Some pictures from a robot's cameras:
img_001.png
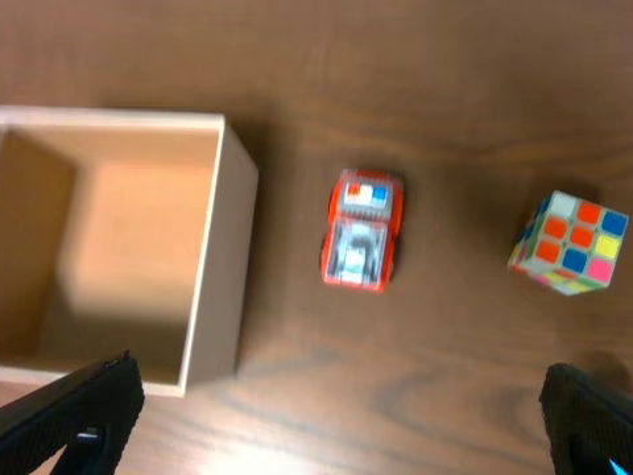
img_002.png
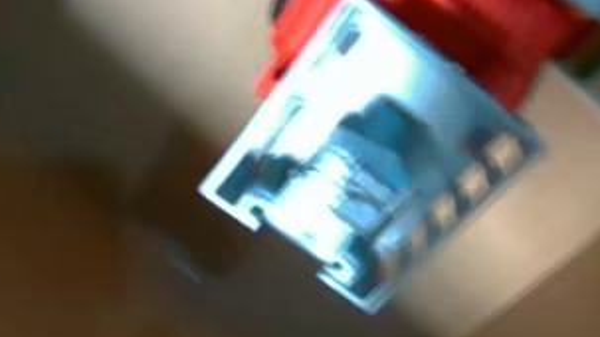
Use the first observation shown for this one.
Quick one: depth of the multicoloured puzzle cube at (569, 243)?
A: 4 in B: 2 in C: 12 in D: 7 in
C

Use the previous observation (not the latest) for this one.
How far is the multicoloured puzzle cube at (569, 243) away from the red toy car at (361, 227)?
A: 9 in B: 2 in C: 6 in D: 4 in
C

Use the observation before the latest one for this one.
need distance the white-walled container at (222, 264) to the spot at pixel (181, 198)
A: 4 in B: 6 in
A

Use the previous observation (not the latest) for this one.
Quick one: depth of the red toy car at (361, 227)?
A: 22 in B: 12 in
B

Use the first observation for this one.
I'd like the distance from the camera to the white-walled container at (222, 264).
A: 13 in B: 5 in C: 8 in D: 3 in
A

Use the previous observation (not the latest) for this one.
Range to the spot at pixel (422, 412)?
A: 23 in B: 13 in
B

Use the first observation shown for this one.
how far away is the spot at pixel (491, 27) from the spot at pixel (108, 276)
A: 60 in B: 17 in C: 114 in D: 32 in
B

